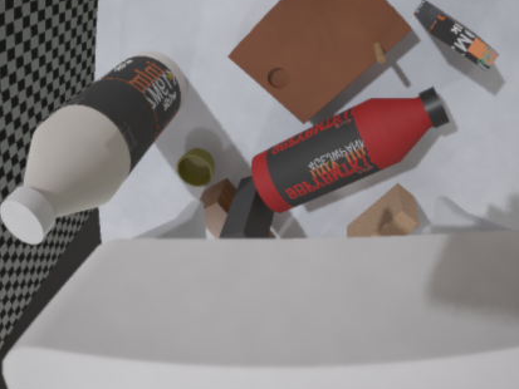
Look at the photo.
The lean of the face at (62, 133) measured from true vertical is 28 degrees.
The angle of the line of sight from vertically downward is 37 degrees.
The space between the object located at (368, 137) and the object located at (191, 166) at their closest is 4.5 centimetres.
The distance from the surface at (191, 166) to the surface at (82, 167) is 17.1 centimetres.
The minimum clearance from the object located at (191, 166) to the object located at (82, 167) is 3.4 centimetres.
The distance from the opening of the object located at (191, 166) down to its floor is 1.3 centimetres.
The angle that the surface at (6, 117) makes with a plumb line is 0 degrees.
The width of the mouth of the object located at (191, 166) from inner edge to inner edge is 3.1 centimetres.
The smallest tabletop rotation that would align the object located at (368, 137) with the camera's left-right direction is 34 degrees.
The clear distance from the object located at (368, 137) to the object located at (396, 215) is 4.0 centimetres.
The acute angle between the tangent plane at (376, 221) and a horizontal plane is 90 degrees.
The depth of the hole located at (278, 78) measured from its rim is 0.5 centimetres.
